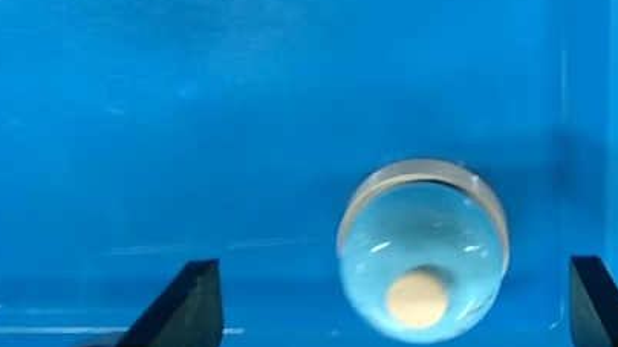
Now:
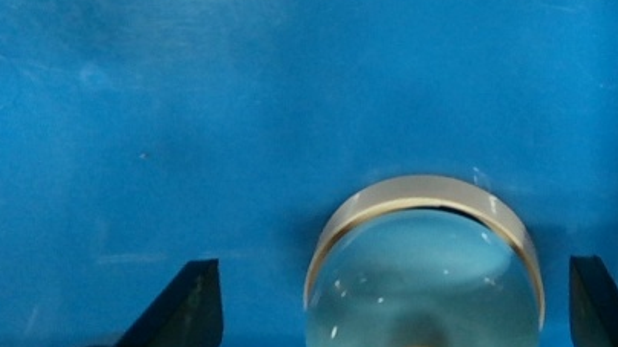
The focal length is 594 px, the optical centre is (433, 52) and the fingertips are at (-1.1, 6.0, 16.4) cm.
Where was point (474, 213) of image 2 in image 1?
[458, 184]
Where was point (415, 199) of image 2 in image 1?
[417, 174]
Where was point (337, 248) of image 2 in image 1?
[362, 209]
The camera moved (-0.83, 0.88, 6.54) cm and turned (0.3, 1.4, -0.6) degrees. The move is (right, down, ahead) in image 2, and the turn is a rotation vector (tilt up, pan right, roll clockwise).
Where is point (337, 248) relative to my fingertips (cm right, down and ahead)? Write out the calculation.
In image 1: (362, 209)
Lens distortion: small
With the camera's turn undone = (362, 209) rotated by (-0.3, -1.4, 0.6) degrees = (345, 212)
Shift in y = 212 − 248 = -36 px
Pixels from centre = 212 − 52 = 160 px
Depth = (focal length × move down − pixels from centre × move ahead) ÷ shift = (594 × 0.88 − 160 × 6.54) ÷ (-36) = (522.72 − 1046.4) ÷ (-36) = -523.68 ÷ (-36) = 14.5 cm
Right of the camera = (x − centre x) × depth ÷ focal length = (337 − 433) × 14.5 ÷ 594 = -2.3 cm
Down from the camera = (y − centre y) × depth ÷ focal length = (248 − 52) × 14.5 ÷ 594 = 4.8 cm
From the fingertips = (right, down, depth) − fingertips = (-2.3, 4.8, 14.5) − (-1.1, 6.0, 16.4) = (-1.2, -1.2, -1.9) cm
Between the fingers? maybe
